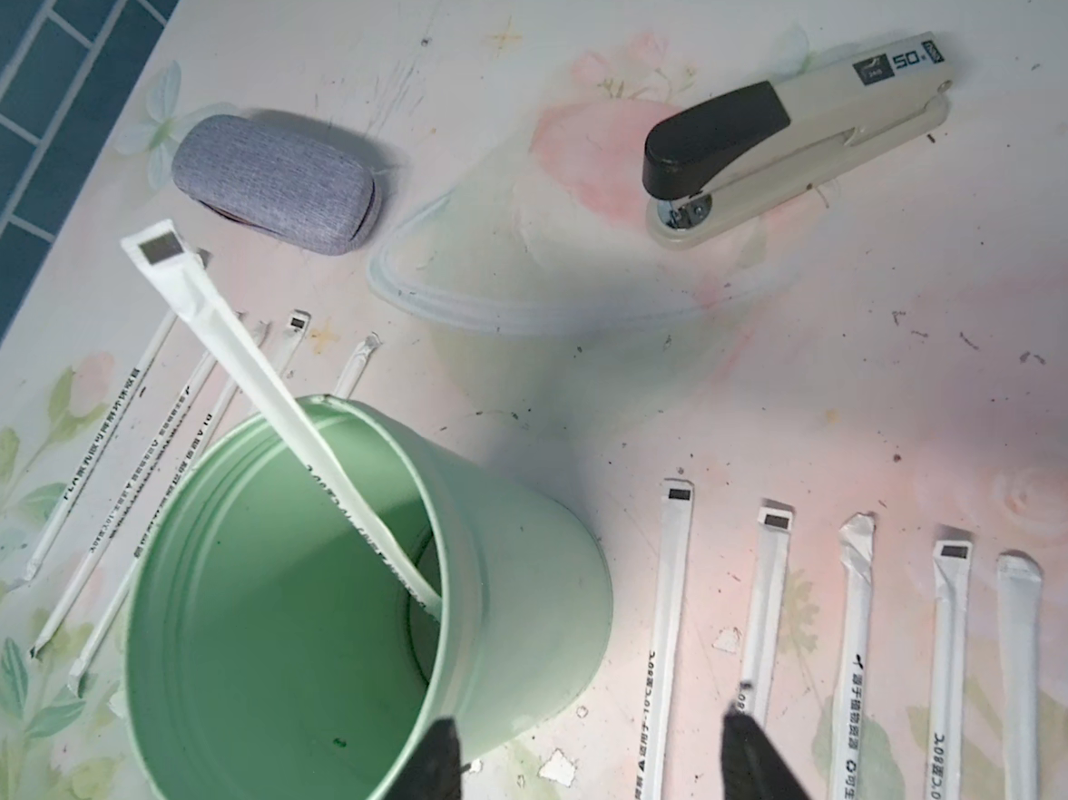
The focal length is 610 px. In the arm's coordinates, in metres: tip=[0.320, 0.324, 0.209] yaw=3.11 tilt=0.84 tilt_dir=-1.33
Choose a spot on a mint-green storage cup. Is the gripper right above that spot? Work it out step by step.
Mint-green storage cup: pixel (290, 668)
Where the gripper would land: (706, 665)
Error right in the picture ≈ -0.139 m
Error up in the picture ≈ 0.001 m
Picture right, in the arm's axes = (cos(yaw), sin(yaw)) = (cos(3.11), sin(3.11)) = (-1.000, 0.032)
Picture up, in the arm's axes = (-sin(yaw), cos(yaw)) = (-0.032, -1.000)
Move = error right × picture right + error up × picture up = -0.139 × (-1.000, 0.032) + 0.001 × (-0.032, -1.000) = (0.139, -0.005) m
Goal = tip + move = (0.320, 0.324) + (0.139, -0.005) = (0.459, 0.319) m
Length of the move = √(0.139² + (-0.005)²) = 0.139 m
Lined up (within 0.02 m)? 0.139 ≥ 0.02, so no
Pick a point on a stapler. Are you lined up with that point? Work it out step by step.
Stapler: pixel (769, 139)
Where the gripper would land: (706, 665)
Error right in the picture ≈ 0.047 m
Error up in the picture ≈ 0.212 m
Picture right, in the arm's axes = (cos(yaw), sin(yaw)) = (cos(3.11), sin(3.11)) = (-1.000, 0.032)
Picture up, in the arm's axes = (-sin(yaw), cos(yaw)) = (-0.032, -1.000)
Move = error right × picture right + error up × picture up = 0.047 × (-1.000, 0.032) + 0.212 × (-0.032, -1.000) = (-0.054, -0.210) m
Goal = tip + move = (0.320, 0.324) + (-0.054, -0.210) = (0.266, 0.114) m
Length of the move = √((-0.054)² + (-0.210)²) = 0.217 m
Lined up (within 0.02 m)? 0.217 ≥ 0.02, so no
